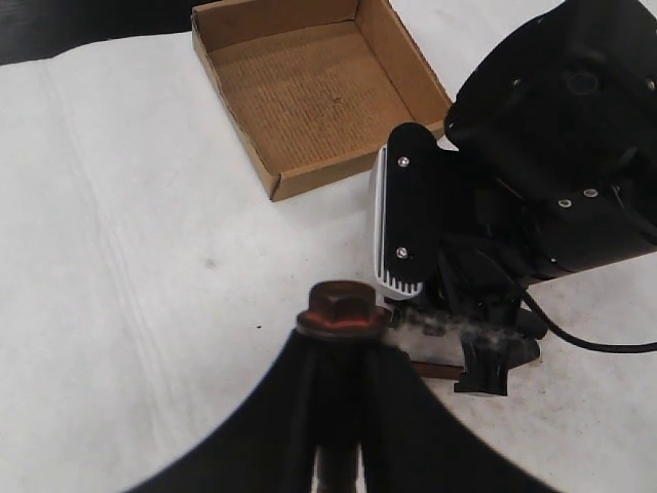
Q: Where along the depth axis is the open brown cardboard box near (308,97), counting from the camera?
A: 0.416 metres from the camera.
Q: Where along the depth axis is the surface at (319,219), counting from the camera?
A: 0.375 metres from the camera.
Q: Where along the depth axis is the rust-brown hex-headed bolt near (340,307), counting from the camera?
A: 0.105 metres from the camera.
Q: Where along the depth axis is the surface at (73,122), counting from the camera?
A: 0.359 metres from the camera.
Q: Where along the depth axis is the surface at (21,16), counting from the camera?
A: 0.387 metres from the camera.
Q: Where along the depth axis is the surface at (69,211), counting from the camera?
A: 0.334 metres from the camera.
